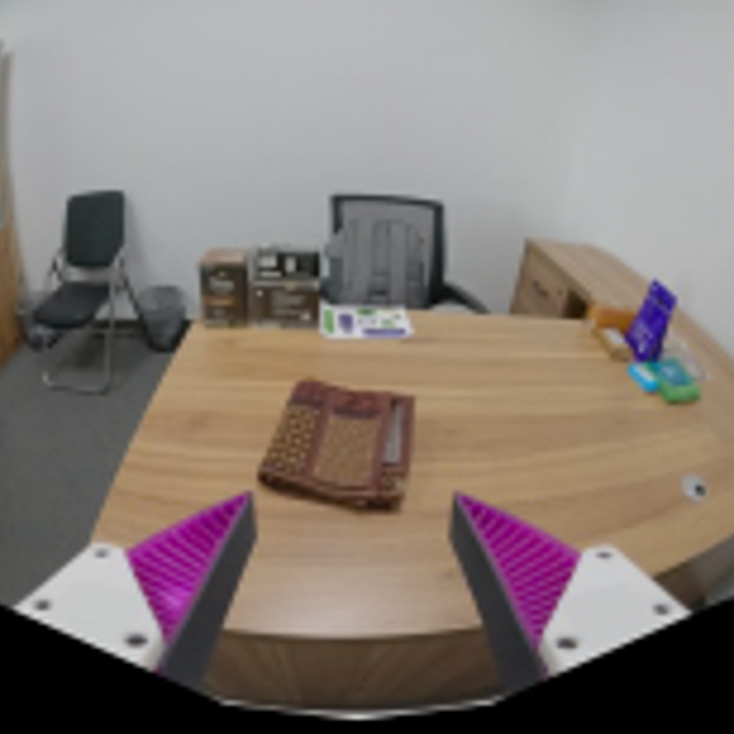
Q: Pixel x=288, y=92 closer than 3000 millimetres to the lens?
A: Yes.
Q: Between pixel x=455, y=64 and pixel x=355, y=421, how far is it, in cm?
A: ~178.3 centimetres
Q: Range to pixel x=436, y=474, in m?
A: Roughly 0.572 metres from the viewpoint.
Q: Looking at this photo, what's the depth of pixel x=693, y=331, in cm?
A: Approximately 109.1 centimetres.
